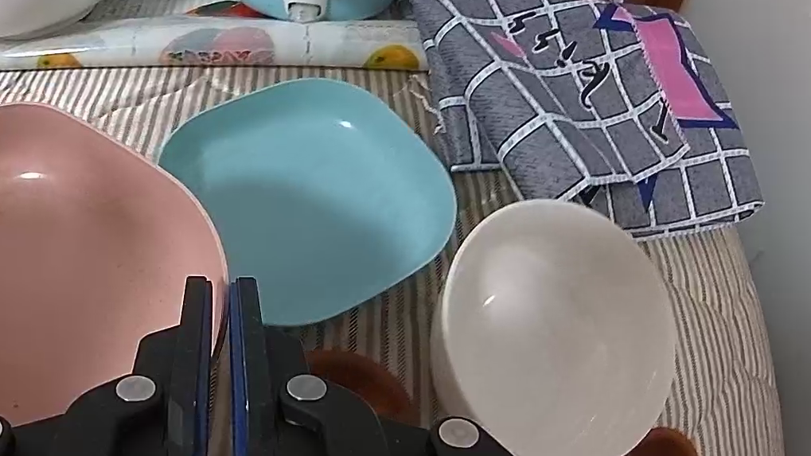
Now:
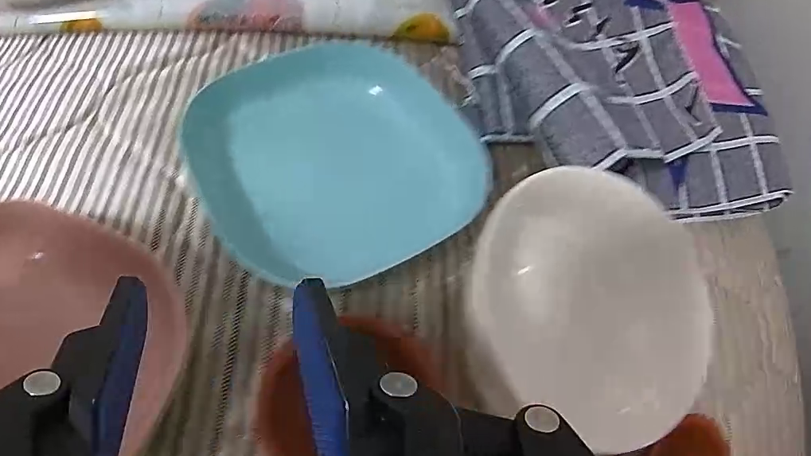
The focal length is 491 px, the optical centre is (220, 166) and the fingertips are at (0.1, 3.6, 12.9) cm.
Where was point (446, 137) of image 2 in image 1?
[415, 169]
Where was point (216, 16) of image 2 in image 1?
[188, 53]
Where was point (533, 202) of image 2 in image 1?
[500, 236]
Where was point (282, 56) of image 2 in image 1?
[254, 94]
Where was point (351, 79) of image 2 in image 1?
[321, 114]
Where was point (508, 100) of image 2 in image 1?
[476, 130]
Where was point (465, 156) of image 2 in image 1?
[434, 186]
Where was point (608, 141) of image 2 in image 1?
[574, 170]
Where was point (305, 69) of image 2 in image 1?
[276, 105]
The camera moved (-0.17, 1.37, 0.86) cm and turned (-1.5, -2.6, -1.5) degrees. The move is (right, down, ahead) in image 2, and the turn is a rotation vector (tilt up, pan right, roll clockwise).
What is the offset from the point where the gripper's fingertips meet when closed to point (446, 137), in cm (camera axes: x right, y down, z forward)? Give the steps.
In image 1: (415, 169)
Lens distortion: too large to triangulate
Depth ≈ 23.9 cm
Right of the camera ≈ 11.9 cm
Down from the camera ≈ -1.5 cm
From the fingertips = (right, down, depth) - fingertips = (11.9, -1.5, 23.9) - (0.1, 3.6, 12.9) = (11.8, -5.1, 11.0) cm
If I closed now, would that point be between the fingertips? no
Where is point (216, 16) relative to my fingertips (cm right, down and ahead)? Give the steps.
In image 1: (188, 53)
Lens distortion: too large to triangulate
Depth ≈ 32.6 cm
Right of the camera ≈ -0.2 cm
Down from the camera ≈ -10.3 cm
From the fingertips = (right, down, depth) - fingertips = (-0.2, -10.3, 32.6) - (0.1, 3.6, 12.9) = (-0.3, -13.9, 19.7) cm
If I closed now, would that point be between the fingertips? no
